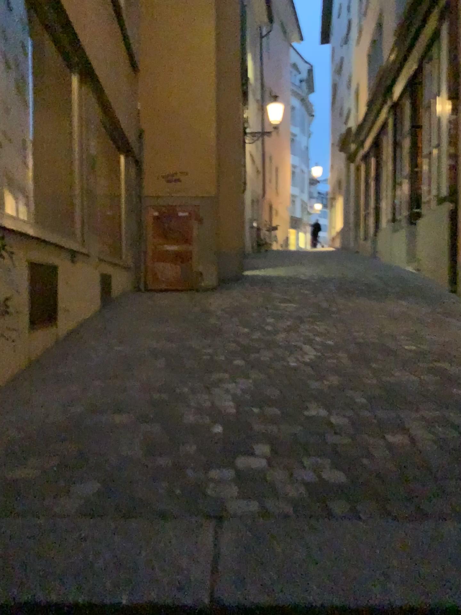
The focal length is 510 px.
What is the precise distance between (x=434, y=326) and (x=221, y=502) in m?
3.58

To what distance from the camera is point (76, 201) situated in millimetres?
4730

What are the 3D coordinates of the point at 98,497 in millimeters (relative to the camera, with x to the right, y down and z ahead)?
(-405, 608, 1590)

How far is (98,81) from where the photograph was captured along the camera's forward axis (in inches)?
181

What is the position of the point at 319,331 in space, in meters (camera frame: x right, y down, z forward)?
(0.76, 0.26, 4.34)

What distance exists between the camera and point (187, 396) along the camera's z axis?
2.61 metres

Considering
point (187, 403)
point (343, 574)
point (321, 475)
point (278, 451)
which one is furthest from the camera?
point (187, 403)

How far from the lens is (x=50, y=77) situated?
4164 mm

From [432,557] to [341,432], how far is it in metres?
0.87

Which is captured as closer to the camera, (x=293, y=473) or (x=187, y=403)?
(x=293, y=473)

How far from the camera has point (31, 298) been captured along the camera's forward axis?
9.67 feet

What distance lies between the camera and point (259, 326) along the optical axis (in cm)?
456

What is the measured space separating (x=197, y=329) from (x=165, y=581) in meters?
3.28

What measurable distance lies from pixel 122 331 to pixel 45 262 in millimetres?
1167

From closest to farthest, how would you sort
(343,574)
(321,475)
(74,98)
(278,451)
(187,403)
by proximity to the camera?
(343,574) → (321,475) → (278,451) → (187,403) → (74,98)

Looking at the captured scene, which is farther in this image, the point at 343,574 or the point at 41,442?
the point at 41,442

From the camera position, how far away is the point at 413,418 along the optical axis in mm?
2293

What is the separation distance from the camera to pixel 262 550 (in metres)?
1.30

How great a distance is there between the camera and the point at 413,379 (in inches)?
114

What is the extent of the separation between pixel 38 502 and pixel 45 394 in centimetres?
112

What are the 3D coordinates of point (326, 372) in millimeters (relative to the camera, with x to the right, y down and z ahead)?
(577, 425, 3055)

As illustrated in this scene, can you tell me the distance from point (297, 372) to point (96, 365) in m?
1.24

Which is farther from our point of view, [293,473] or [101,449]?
[101,449]
